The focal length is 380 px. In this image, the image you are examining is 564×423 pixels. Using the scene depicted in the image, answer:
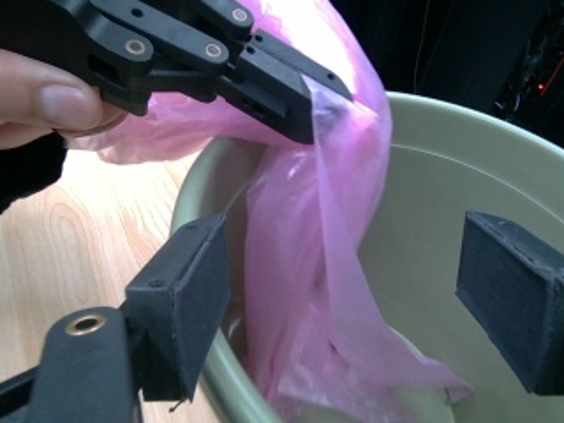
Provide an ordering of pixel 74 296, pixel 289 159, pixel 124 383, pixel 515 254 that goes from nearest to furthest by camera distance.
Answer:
pixel 124 383 → pixel 515 254 → pixel 289 159 → pixel 74 296

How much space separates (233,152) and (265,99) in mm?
50

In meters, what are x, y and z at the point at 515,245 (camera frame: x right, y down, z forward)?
(0.048, 0.007, 0.075)

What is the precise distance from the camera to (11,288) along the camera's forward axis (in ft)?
1.06

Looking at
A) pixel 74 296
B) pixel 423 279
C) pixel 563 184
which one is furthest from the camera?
pixel 74 296

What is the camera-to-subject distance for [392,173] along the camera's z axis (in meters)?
0.24

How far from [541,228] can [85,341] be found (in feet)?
0.75

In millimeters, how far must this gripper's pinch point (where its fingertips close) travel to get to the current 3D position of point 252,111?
49

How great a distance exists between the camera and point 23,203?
1.278 feet

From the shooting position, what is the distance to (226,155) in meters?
0.16

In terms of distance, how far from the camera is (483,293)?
0.276ft

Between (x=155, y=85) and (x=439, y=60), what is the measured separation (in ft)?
5.24

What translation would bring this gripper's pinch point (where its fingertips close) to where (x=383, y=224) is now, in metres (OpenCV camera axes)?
(0.050, 0.002, 0.142)

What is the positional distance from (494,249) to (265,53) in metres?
0.09

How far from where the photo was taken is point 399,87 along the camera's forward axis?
155.5cm

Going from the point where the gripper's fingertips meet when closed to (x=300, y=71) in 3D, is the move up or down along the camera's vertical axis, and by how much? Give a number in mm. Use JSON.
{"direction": "up", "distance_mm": 51}

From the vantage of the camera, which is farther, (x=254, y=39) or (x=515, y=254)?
(x=254, y=39)

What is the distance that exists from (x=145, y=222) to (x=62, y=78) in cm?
27.9

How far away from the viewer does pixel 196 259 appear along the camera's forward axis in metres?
0.08

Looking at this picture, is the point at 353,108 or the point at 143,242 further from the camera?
the point at 143,242

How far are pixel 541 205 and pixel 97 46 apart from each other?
0.22 metres

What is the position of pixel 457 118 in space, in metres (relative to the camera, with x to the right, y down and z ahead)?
(0.102, -0.054, 0.214)

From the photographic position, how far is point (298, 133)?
12.7cm

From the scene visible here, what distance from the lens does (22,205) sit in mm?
388

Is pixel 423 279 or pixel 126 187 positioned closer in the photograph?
pixel 423 279

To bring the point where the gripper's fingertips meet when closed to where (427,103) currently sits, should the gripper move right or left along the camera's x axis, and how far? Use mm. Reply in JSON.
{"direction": "right", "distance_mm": 66}

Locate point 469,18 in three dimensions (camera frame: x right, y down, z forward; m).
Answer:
(0.688, -0.708, 1.343)
